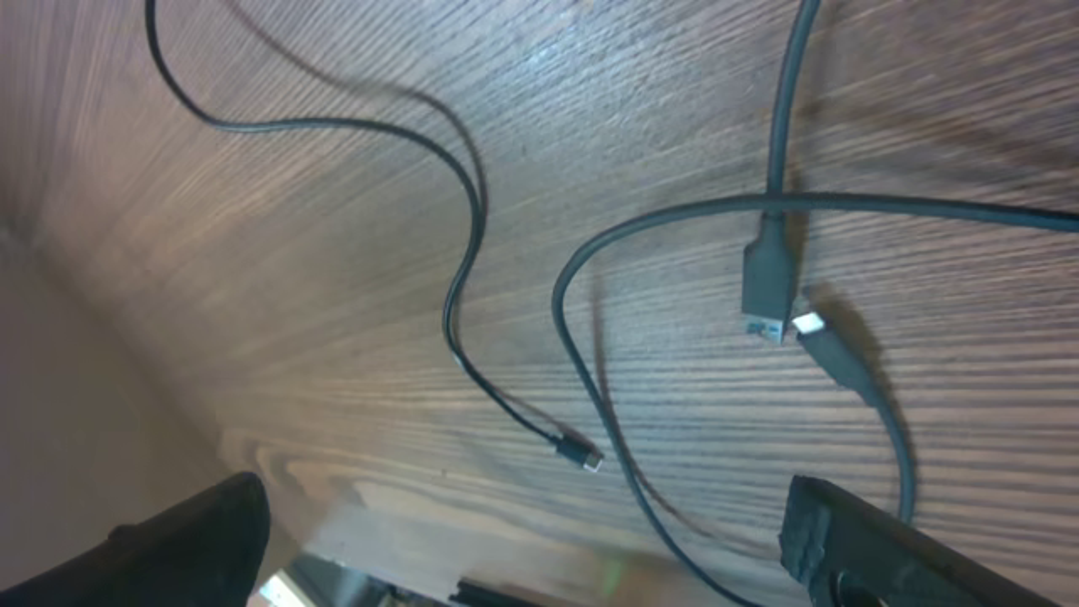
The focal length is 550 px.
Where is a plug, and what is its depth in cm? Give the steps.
Pixel: (769, 279)
Opposite edges: (744, 278), (794, 278)
Size in the image = 794 - 744 = 50 px
True size: about 1.4 cm
Distance = focal length * true size / size in the image = 550 * 1.4 / 50 = 15.4 cm
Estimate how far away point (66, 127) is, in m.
0.38
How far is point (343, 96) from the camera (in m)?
0.23
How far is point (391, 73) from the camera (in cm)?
20.5
